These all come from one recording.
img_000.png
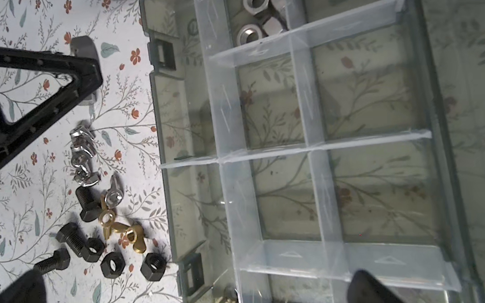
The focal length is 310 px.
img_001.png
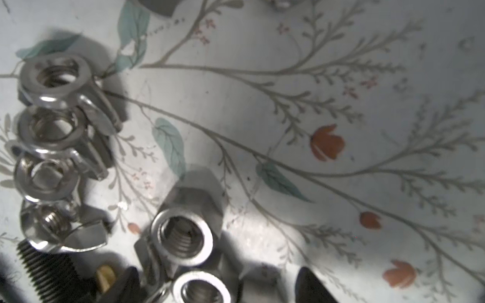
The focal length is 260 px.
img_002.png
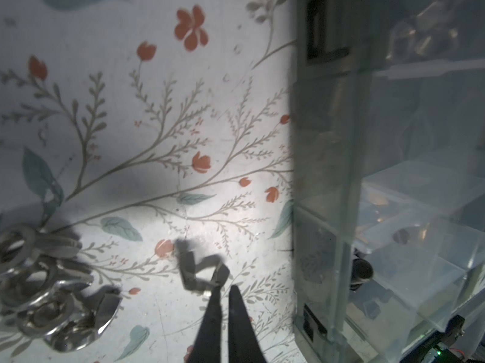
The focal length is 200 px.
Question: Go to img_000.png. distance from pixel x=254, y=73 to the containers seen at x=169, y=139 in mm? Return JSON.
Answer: {"answer_mm": 95}

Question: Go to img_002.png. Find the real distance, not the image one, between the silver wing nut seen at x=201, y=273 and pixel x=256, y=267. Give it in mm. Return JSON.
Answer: {"answer_mm": 44}

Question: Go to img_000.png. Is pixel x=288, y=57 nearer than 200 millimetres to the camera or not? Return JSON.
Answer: {"answer": false}

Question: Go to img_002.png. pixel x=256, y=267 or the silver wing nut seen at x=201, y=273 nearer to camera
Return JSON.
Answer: {"answer": "silver wing nut seen at x=201, y=273"}

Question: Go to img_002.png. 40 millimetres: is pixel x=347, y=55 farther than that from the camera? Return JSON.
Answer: {"answer": true}

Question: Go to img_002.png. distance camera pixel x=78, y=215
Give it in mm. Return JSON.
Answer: {"answer_mm": 93}

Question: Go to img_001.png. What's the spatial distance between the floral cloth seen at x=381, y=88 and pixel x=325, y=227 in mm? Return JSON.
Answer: {"answer_mm": 49}

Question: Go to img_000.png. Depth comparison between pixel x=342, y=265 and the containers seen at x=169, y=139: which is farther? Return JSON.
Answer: {"answer": "containers seen at x=169, y=139"}

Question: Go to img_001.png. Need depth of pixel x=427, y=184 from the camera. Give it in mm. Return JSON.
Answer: {"answer_mm": 91}

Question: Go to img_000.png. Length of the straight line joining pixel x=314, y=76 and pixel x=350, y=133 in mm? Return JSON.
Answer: {"answer_mm": 49}

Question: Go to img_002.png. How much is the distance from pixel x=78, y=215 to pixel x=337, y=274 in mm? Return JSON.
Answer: {"answer_mm": 141}

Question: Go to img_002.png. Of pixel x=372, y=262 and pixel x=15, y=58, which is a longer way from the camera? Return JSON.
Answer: {"answer": "pixel x=372, y=262"}

